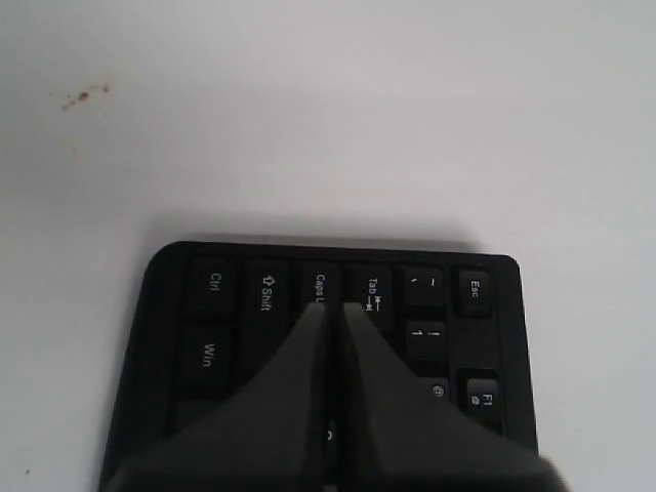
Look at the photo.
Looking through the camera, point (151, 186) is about 20.8 centimeters away.
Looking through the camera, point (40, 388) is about 18.0 centimeters away.
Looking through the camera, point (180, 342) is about 17.5 centimeters away.
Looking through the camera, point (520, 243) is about 21.8 centimeters away.
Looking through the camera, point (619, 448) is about 19.6 centimeters away.
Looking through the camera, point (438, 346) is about 17.9 centimeters away.
